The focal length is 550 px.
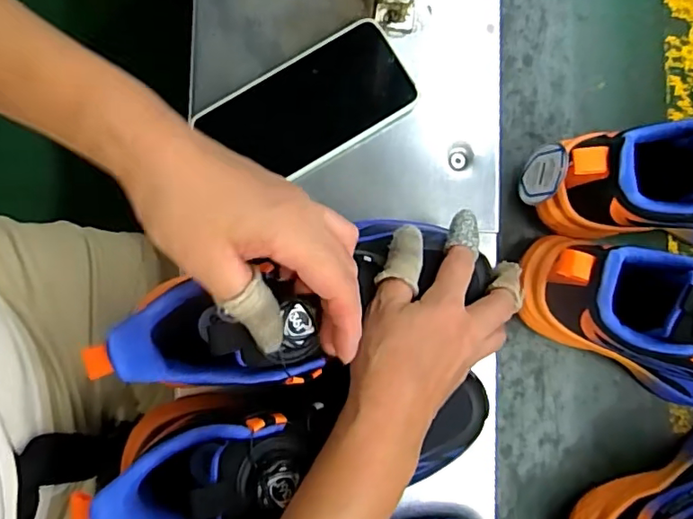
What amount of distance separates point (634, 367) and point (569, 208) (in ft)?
0.433

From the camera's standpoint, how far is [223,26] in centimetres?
42.3

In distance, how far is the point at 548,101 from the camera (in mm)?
456

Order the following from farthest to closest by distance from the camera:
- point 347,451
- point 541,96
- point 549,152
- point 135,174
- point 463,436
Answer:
point 541,96 → point 549,152 → point 463,436 → point 347,451 → point 135,174

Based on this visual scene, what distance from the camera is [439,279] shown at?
333mm

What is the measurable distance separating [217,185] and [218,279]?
0.044 meters

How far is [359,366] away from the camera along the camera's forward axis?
29.4 cm

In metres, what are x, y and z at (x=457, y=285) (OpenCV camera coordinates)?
(0.066, 0.015, 0.330)

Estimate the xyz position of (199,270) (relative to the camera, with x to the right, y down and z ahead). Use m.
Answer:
(-0.067, 0.005, 0.252)

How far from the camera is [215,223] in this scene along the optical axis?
0.243m

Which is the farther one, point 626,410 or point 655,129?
point 626,410

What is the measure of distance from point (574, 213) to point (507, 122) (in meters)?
0.097

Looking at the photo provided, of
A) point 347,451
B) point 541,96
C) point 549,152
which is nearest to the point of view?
point 347,451

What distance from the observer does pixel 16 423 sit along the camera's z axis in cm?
34.8

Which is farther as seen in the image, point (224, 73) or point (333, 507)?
point (224, 73)

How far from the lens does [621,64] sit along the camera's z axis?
46.8cm

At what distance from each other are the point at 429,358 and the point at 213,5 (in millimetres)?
315

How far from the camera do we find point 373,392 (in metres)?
0.285

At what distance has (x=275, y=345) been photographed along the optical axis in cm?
28.2

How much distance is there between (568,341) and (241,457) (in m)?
0.266

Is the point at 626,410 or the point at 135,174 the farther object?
the point at 626,410

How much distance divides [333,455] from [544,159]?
272 mm

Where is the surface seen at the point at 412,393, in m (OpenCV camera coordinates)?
(0.034, 0.070, 0.288)
